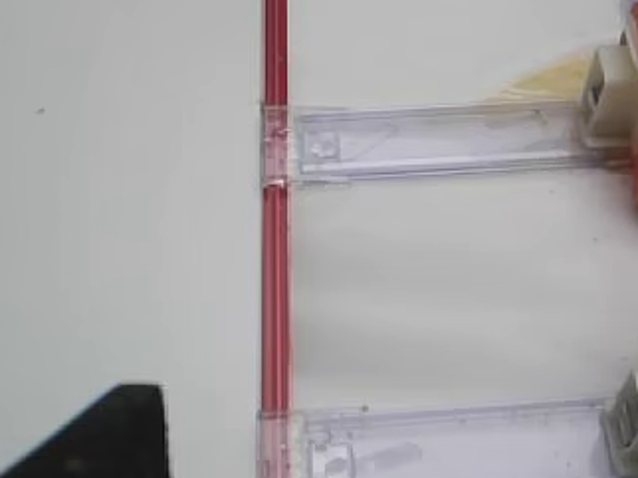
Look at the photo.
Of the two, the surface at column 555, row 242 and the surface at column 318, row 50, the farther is the surface at column 318, row 50.
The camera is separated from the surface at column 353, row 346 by 356 mm.
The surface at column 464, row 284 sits 366 mm from the camera.
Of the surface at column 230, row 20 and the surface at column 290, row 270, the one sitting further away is the surface at column 230, row 20.
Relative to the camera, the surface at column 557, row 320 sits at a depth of 354 mm.
